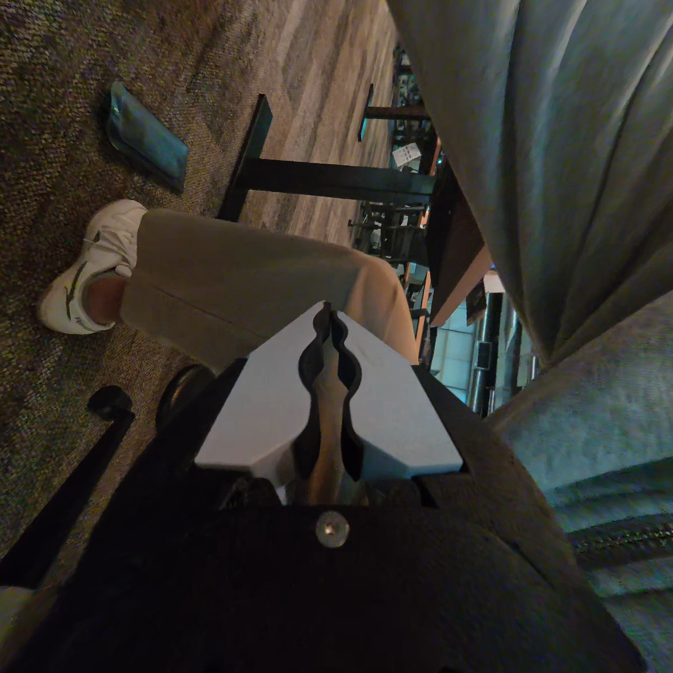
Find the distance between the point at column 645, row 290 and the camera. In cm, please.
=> I'd say 15.6 centimeters.
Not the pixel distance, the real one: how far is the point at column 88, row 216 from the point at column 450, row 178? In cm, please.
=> Around 77.9 centimeters.
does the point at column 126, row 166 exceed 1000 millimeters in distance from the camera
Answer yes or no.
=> No.
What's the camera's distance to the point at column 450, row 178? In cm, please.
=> Roughly 70.2 centimeters from the viewpoint.
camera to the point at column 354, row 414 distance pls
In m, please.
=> About 0.076 meters from the camera.
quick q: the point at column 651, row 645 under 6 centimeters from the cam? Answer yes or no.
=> No.
